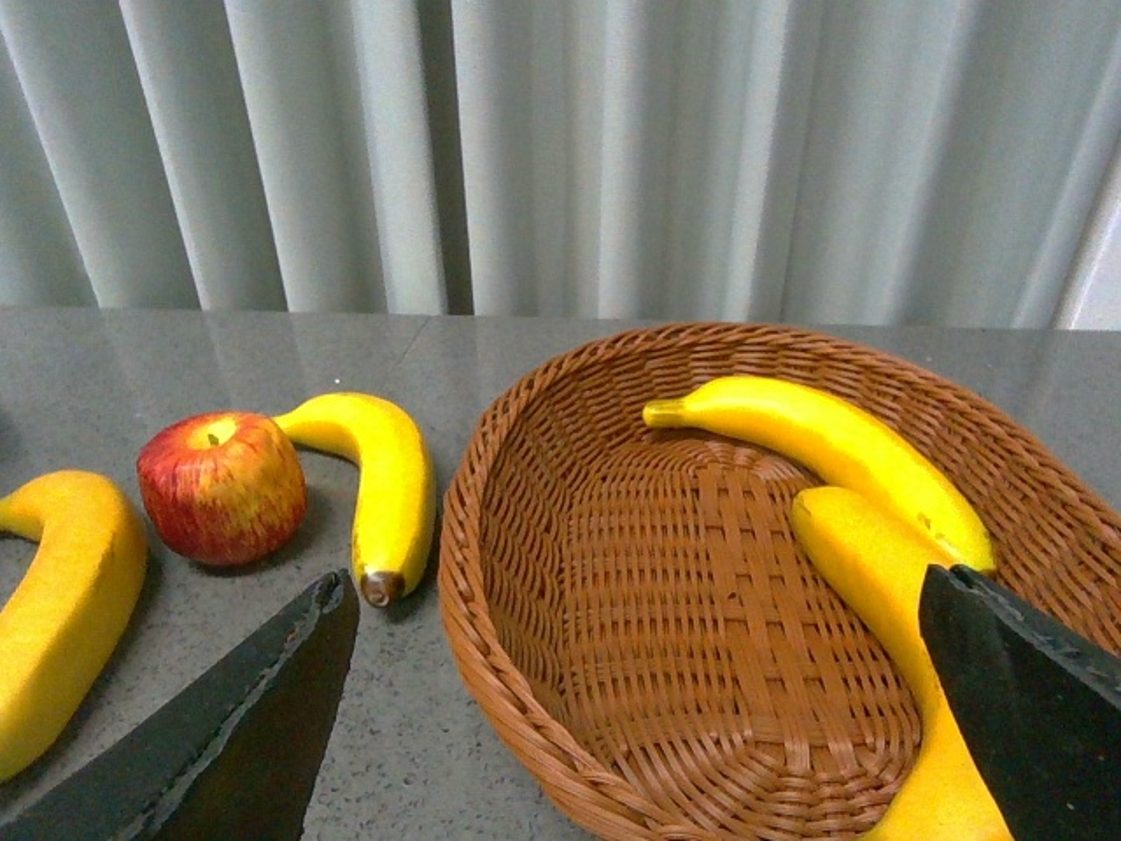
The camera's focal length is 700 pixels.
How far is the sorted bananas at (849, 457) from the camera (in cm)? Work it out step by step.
True size ≈ 15.6 cm
Edge pixels: (695, 390), (975, 512)
Apparent size = sqrt((975 - 695)^2 + (512 - 390)^2) = 305 px
Depth = focal length * true size / apparent size = 700 * 15.6 / 305 = 35.8 cm
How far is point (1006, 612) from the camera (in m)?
0.085
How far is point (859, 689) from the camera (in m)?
0.263
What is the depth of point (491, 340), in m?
0.582
